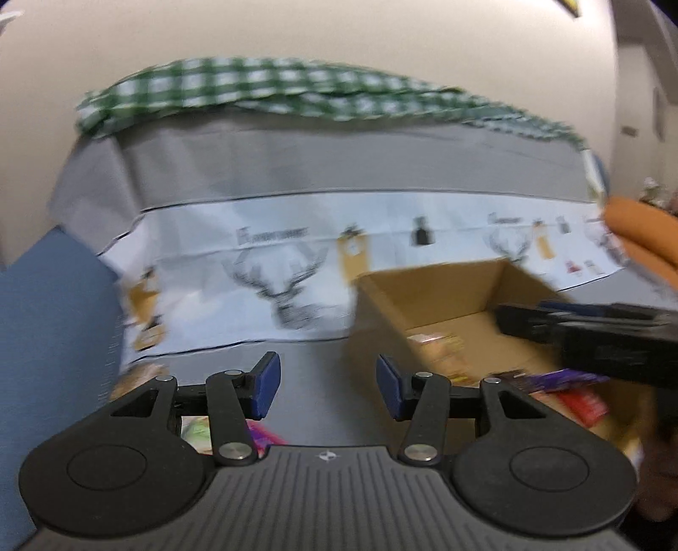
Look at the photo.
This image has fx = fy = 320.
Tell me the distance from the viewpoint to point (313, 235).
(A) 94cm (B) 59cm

(B) 59cm

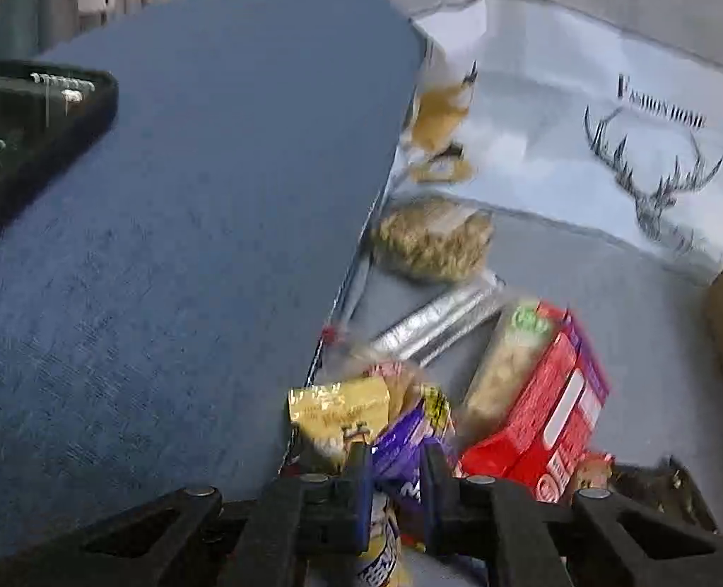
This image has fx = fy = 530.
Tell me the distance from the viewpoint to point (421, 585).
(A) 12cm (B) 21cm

(B) 21cm

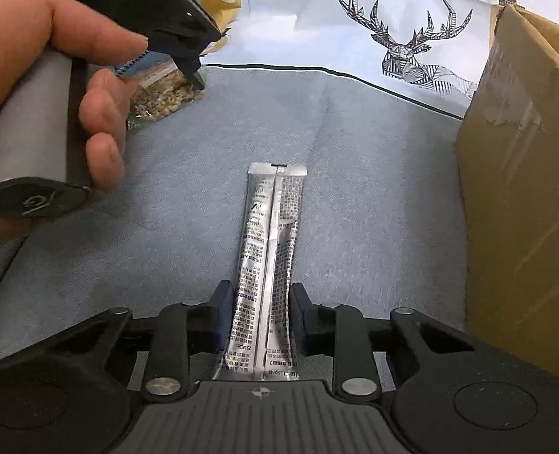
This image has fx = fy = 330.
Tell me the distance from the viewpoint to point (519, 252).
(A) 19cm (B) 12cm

(B) 12cm

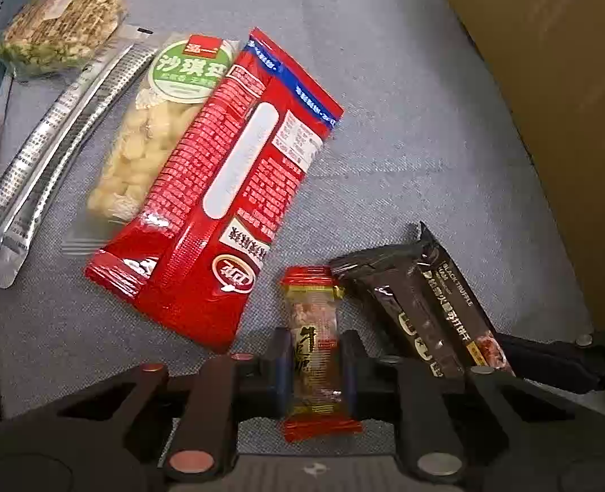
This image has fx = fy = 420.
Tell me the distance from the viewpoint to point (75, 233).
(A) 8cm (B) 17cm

(B) 17cm

